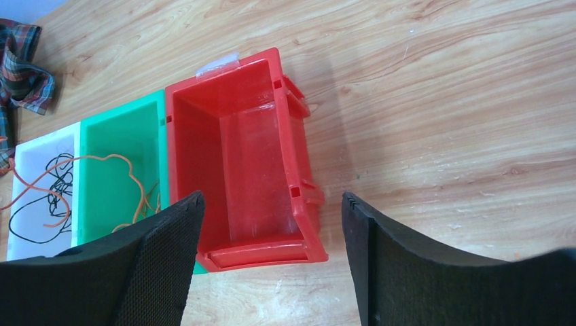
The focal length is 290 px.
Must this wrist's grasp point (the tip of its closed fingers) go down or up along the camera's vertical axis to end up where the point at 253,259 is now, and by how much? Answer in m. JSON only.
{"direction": "down", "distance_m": 0.069}

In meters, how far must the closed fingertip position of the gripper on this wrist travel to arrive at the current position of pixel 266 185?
0.161

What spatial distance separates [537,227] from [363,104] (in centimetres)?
17.0

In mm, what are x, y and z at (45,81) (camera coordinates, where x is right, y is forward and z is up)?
(-410, 493, 137)

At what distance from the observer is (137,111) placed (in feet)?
0.982

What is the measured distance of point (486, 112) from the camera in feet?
0.805

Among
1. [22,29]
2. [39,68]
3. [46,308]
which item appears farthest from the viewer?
[22,29]

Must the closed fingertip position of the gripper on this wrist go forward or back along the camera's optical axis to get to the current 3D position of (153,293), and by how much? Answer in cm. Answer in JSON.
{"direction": "back", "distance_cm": 5.7}

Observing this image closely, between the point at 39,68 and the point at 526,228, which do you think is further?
the point at 39,68

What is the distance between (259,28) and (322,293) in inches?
11.82

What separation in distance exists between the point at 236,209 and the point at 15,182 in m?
0.297

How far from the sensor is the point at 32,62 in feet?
1.732

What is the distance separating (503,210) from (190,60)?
0.376 m

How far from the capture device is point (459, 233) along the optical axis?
239 mm

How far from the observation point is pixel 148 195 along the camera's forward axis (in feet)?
1.192

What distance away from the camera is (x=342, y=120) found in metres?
0.292

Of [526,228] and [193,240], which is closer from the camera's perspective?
[193,240]

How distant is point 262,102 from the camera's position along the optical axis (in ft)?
1.053

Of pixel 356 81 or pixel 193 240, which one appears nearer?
pixel 193 240

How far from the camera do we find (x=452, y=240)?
24.0cm

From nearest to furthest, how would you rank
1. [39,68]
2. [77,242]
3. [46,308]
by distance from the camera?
[46,308], [77,242], [39,68]

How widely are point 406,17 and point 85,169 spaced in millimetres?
363

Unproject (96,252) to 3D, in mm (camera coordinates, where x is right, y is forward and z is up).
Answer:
(-47, 72, -23)

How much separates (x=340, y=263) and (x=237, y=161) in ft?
0.499

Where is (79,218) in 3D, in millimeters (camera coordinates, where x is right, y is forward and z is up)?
(-212, 297, -59)

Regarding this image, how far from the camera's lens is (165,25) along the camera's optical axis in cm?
41.2

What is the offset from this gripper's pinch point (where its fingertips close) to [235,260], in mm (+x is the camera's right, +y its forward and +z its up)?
(-40, 119, -72)
